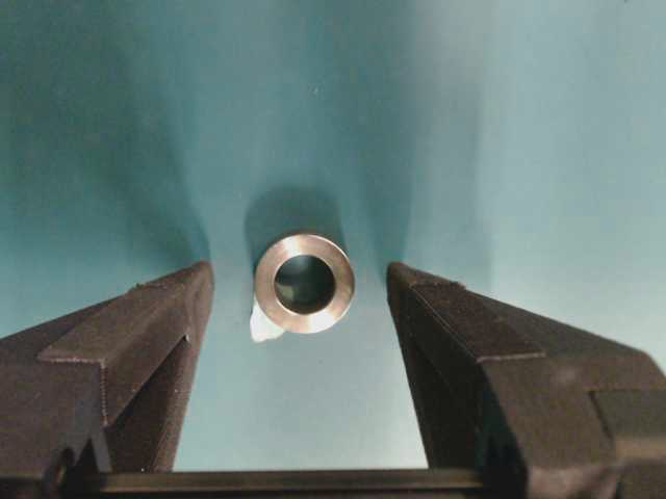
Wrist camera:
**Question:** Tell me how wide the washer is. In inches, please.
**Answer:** 0.9

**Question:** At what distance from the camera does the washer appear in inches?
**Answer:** 6.4

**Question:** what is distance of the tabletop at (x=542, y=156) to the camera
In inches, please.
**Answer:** 6.3

